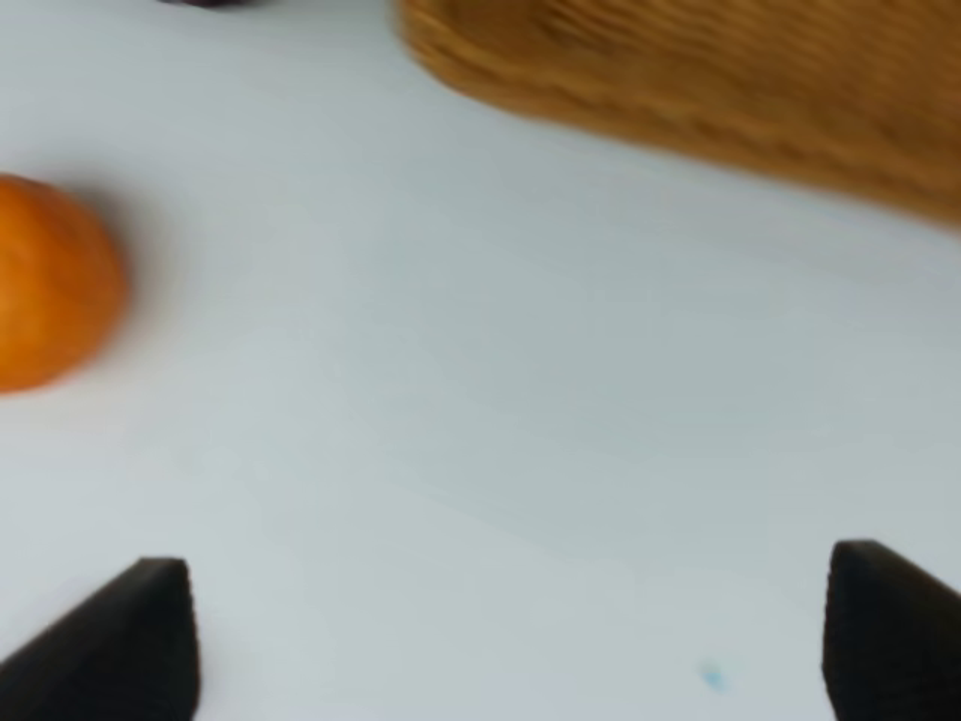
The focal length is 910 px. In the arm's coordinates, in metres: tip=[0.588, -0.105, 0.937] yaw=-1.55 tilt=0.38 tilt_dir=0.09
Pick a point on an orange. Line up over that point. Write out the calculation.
Orange: pixel (65, 292)
Spot straight below the gripper: (487, 441)
Gap right in the image ≈ -0.129 m
Gap up in the image ≈ 0.049 m
Image right, in the arm's axes = (cos(yaw), sin(yaw)) = (cos(-1.55), sin(-1.55)) = (0.021, -1.000)
Image up, in the arm's axes = (-sin(yaw), cos(yaw)) = (1.000, 0.021)
Move = gap right * image right + gap up * image up = -0.129 * (0.021, -1.000) + 0.049 * (1.000, 0.021) = (0.046, 0.130) m
New position = tip + move = (0.588, -0.105) + (0.046, 0.130) = (0.634, 0.025) m
Length of the move = sqrt(0.046^2 + 0.130^2) = 0.138 m
Lined up before the move (within 0.02 m)? 0.138 >= 0.02, so no
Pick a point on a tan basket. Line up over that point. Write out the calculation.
Tan basket: pixel (835, 93)
Spot straight below the gripper: (487, 441)
Gap right in the image ≈ 0.107 m
Gap up in the image ≈ 0.112 m
Image right, in the arm's axes = (cos(yaw), sin(yaw)) = (cos(-1.55), sin(-1.55)) = (0.021, -1.000)
Image up, in the arm's axes = (-sin(yaw), cos(yaw)) = (1.000, 0.021)
Move = gap right * image right + gap up * image up = 0.107 * (0.021, -1.000) + 0.112 * (1.000, 0.021) = (0.114, -0.105) m
New position = tip + move = (0.588, -0.105) + (0.114, -0.105) = (0.702, -0.210) m
Length of the move = sqrt(0.114^2 + (-0.105)^2) = 0.155 m
Lined up before the move (within 0.02 m)? 0.155 >= 0.02, so no
